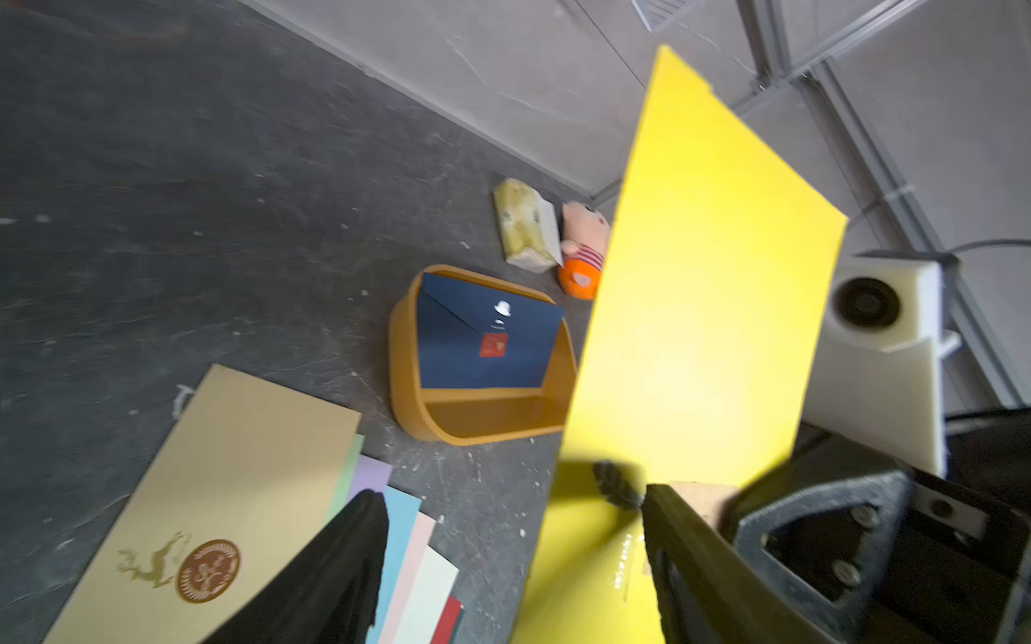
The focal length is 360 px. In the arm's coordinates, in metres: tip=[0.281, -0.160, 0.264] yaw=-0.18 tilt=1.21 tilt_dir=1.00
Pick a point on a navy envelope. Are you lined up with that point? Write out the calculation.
Navy envelope: pixel (481, 346)
Going straight down, the gripper lands at: (253, 543)
Offset right in the picture: about 0.146 m
Offset up in the picture: about 0.174 m
Picture right, in the arm's axes = (cos(yaw), sin(yaw)) = (cos(-0.18), sin(-0.18)) = (0.984, -0.179)
Picture up, in the arm's axes = (-sin(yaw), cos(yaw)) = (0.179, 0.984)
Move = offset right * picture right + offset up * picture up = 0.146 * (0.984, -0.179) + 0.174 * (0.179, 0.984) = (0.175, 0.145) m
Goal = tip + move = (0.281, -0.160) + (0.175, 0.145) = (0.456, -0.015) m
Length of the move = sqrt(0.175^2 + 0.145^2) = 0.227 m
Lined up (within 0.02 m)? 0.227 >= 0.02, so no
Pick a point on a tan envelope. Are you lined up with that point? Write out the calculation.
Tan envelope: pixel (223, 481)
Going straight down, the gripper lands at: (253, 543)
Offset right in the picture: about -0.029 m
Offset up in the picture: about 0.033 m
Picture right, in the arm's axes = (cos(yaw), sin(yaw)) = (cos(-0.18), sin(-0.18)) = (0.984, -0.179)
Picture up, in the arm's axes = (-sin(yaw), cos(yaw)) = (0.179, 0.984)
Move = offset right * picture right + offset up * picture up = -0.029 * (0.984, -0.179) + 0.033 * (0.179, 0.984) = (-0.023, 0.038) m
Goal = tip + move = (0.281, -0.160) + (-0.023, 0.038) = (0.258, -0.122) m
Length of the move = sqrt((-0.023)^2 + 0.038^2) = 0.044 m
Lined up (within 0.02 m)? 0.044 >= 0.02, so no
